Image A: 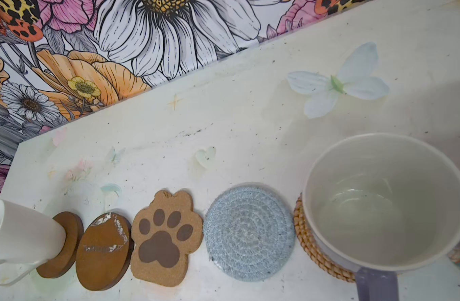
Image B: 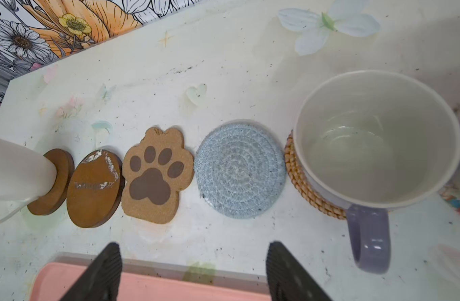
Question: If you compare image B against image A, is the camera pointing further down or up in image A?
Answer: up

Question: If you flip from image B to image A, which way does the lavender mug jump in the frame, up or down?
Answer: down

